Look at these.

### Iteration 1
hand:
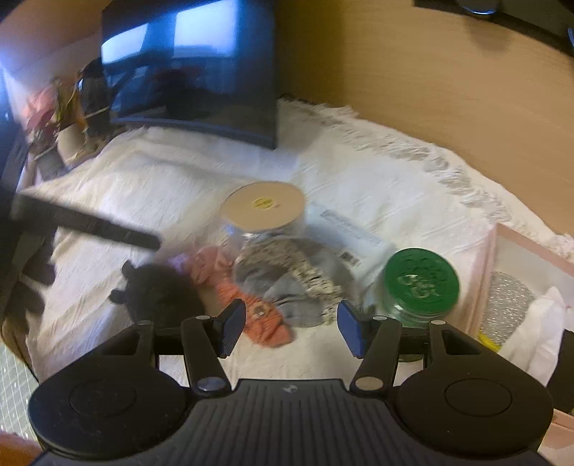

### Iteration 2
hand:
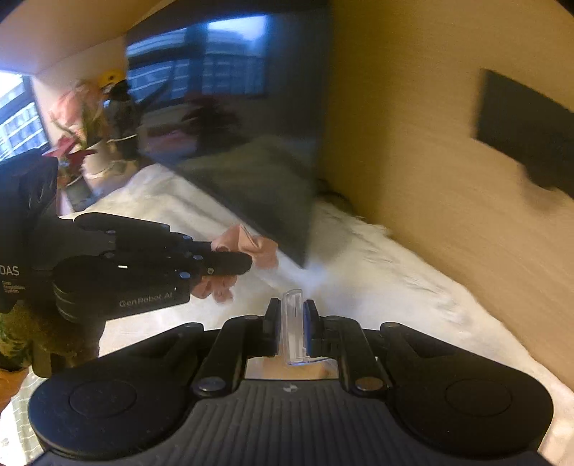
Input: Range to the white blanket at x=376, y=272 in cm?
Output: 38.7 centimetres.
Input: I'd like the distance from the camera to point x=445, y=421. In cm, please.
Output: 4.1 centimetres from the camera.
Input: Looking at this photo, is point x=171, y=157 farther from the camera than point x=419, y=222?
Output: Yes.
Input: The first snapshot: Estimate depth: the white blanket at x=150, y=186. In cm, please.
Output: Roughly 37.6 centimetres from the viewpoint.
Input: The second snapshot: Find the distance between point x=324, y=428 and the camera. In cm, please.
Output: 4.4 centimetres from the camera.
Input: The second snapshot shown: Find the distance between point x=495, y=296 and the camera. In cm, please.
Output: Around 29.7 centimetres.
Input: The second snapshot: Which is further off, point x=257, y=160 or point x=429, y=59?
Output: Point x=257, y=160 is further away.
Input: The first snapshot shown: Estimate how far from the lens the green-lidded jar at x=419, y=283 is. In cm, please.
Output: Around 18.3 centimetres.
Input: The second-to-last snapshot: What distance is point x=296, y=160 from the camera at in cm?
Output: Approximately 38.0 centimetres.
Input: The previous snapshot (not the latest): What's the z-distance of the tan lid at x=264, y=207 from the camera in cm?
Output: It's roughly 22.7 centimetres from the lens.
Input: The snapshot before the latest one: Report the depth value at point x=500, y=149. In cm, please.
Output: That's 25.1 centimetres.
